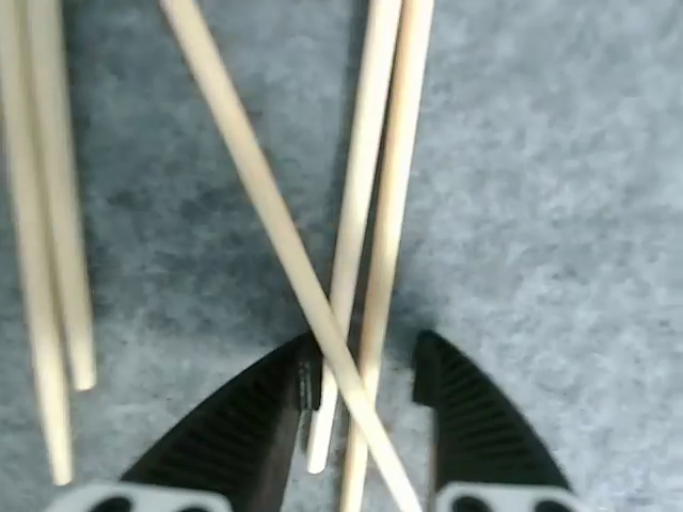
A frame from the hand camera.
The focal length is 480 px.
measured depth of the spot at (299,105) = 9.5 cm
the spot at (130,440) or the spot at (619,131) farther away = the spot at (130,440)
estimated depth of the spot at (245,361) = 12.0 cm
the spot at (371,325) z distance from camera = 11.2 cm
